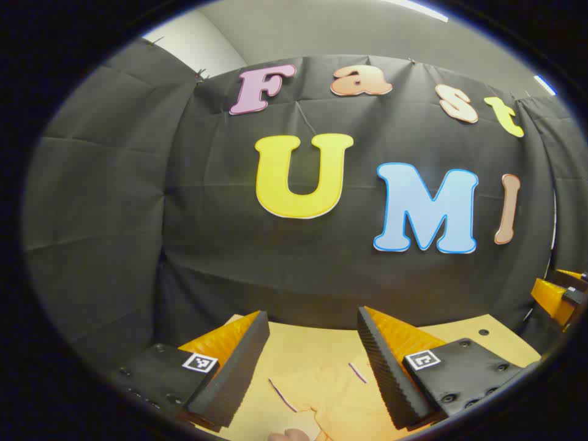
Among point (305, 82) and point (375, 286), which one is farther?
point (305, 82)

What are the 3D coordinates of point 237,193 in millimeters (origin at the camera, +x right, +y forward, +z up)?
(-229, 758, 121)

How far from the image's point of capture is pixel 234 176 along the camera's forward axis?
0.772 meters

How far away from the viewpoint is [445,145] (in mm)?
550

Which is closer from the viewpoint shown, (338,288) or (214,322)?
(338,288)

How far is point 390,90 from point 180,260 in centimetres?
131.5

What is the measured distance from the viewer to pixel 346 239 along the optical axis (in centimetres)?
64.5

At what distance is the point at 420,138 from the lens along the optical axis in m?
0.586

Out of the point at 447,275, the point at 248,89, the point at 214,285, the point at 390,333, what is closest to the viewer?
the point at 390,333

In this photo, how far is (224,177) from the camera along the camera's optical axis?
0.783 metres

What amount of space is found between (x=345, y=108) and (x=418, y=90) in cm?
40.3

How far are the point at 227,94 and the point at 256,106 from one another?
0.266 m

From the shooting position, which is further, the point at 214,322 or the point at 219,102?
the point at 219,102

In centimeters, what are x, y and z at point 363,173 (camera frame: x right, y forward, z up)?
(24.5, 64.9, 19.4)

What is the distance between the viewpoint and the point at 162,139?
0.796 meters

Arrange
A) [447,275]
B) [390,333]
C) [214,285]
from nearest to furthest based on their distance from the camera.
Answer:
[390,333] < [447,275] < [214,285]

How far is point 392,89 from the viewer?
2.021ft

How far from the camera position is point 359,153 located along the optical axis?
0.659 m

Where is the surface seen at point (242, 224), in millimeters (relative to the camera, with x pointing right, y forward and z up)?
(-200, 735, -17)

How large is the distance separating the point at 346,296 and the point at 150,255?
892mm

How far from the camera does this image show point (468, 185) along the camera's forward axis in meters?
0.512

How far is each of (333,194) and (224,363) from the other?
25.34 inches

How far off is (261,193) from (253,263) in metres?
0.300
